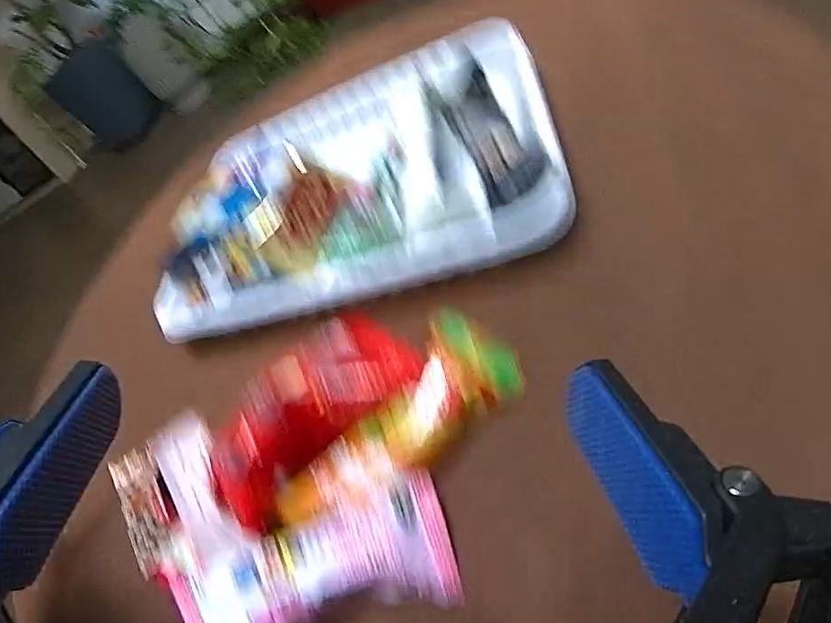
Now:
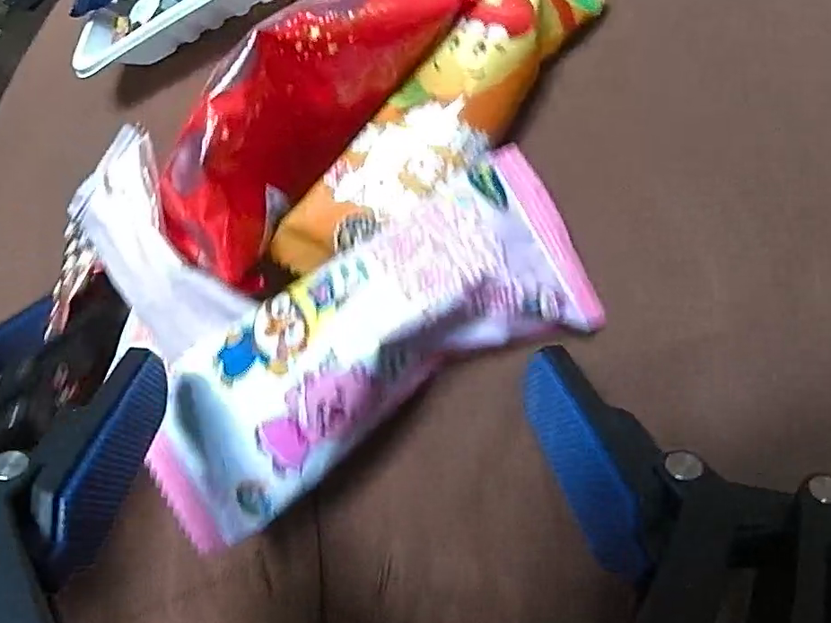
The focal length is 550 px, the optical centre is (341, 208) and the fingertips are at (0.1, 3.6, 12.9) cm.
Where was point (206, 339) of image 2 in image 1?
[226, 554]
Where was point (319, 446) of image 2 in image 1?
out of view
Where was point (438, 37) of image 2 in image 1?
[395, 394]
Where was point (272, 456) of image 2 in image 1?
out of view
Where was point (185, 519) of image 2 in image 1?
out of view
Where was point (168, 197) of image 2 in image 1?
[217, 477]
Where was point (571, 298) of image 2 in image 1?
[440, 589]
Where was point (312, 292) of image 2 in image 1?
[289, 544]
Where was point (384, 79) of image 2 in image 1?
[358, 418]
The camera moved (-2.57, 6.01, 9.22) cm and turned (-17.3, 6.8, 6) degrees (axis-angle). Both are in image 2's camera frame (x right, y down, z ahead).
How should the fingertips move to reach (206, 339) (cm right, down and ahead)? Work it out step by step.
Same point in image 1: (226, 554)
Lens distortion: too large to triangulate
Depth ≈ 13.1 cm
Right of the camera ≈ -3.3 cm
Down from the camera ≈ 3.3 cm
From the fingertips = (right, down, depth) - fingertips = (-3.3, 3.3, 13.1) - (0.1, 3.6, 12.9) = (-3.4, -0.3, 0.2) cm
Between the fingers? maybe
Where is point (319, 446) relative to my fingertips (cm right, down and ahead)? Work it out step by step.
Same point in image 1: out of view, so can't triangulate
Depth ≈ 11.4 cm
Right of the camera ≈ -0.5 cm
Down from the camera ≈ 5.3 cm
From the fingertips = (right, down, depth) - fingertips = (-0.5, 5.3, 11.4) - (0.1, 3.6, 12.9) = (-0.6, 1.7, -1.5) cm
Between the fingers? maybe
